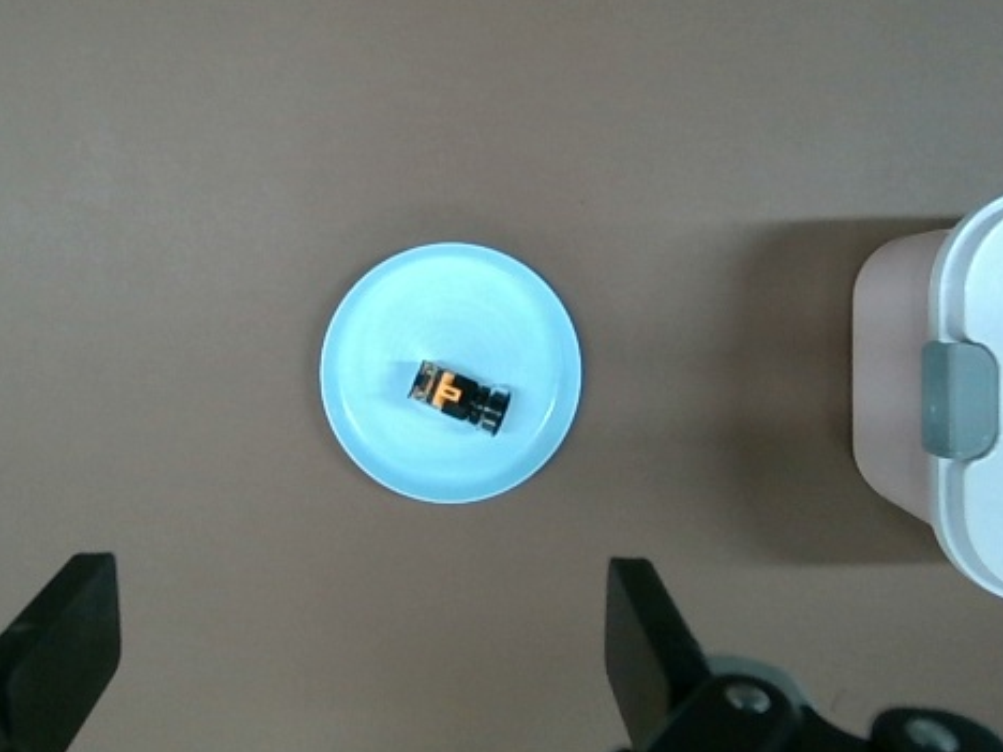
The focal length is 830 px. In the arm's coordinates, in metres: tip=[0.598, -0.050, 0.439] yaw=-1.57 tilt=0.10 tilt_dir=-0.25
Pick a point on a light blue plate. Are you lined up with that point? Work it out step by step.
Light blue plate: pixel (376, 348)
Where the gripper would land: (386, 383)
Offset right in the picture ≈ -0.007 m
Offset up in the picture ≈ 0.026 m
Picture right, in the arm's axes = (cos(yaw), sin(yaw)) = (cos(-1.57), sin(-1.57)) = (0.001, -1.000)
Picture up, in the arm's axes = (-sin(yaw), cos(yaw)) = (1.000, 0.001)
Move = offset right · picture right + offset up · picture up = -0.007 · (0.001, -1.000) + 0.026 · (1.000, 0.001) = (0.026, 0.007) m
Target = tip + move = (0.598, -0.050) + (0.026, 0.007) = (0.624, -0.043) m
Length of the move = √(0.026² + 0.007²) = 0.027 m
Lined up (within 0.02 m)? 0.027 ≥ 0.02, so no
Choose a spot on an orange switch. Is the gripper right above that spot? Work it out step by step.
Orange switch: pixel (461, 393)
Where the gripper would land: (386, 383)
Offset right in the picture ≈ 0.052 m
Offset up in the picture ≈ -0.004 m
Picture right, in the arm's axes = (cos(yaw), sin(yaw)) = (cos(-1.57), sin(-1.57)) = (0.001, -1.000)
Picture up, in the arm's axes = (-sin(yaw), cos(yaw)) = (1.000, 0.001)
Move = offset right · picture right + offset up · picture up = 0.052 · (0.001, -1.000) + (-0.004) · (1.000, 0.001) = (-0.004, -0.052) m
Target = tip + move = (0.598, -0.050) + (-0.004, -0.052) = (0.594, -0.102) m
Length of the move = √((-0.004)² + (-0.052)²) = 0.052 m
Lined up (within 0.02 m)? 0.052 ≥ 0.02, so no
